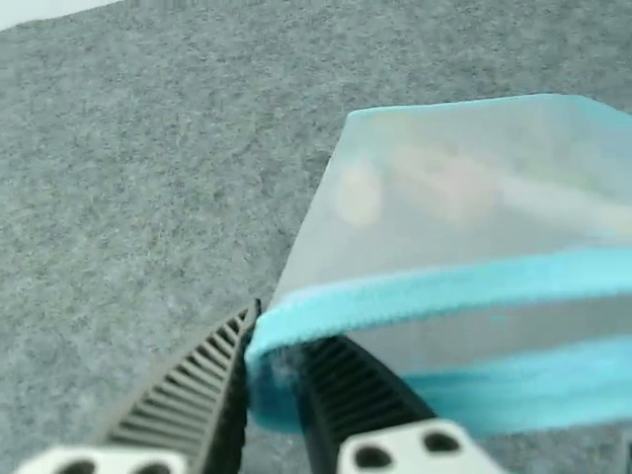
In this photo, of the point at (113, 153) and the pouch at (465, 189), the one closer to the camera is the pouch at (465, 189).
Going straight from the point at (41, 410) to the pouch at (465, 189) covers 22.6 centimetres.
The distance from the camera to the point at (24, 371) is 21.1 centimetres.
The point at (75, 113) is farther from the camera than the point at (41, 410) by 9.0 centimetres.
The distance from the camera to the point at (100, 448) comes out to 7.5 centimetres.
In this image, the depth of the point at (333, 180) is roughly 23.8 centimetres.
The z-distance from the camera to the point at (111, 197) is 25.8 centimetres.
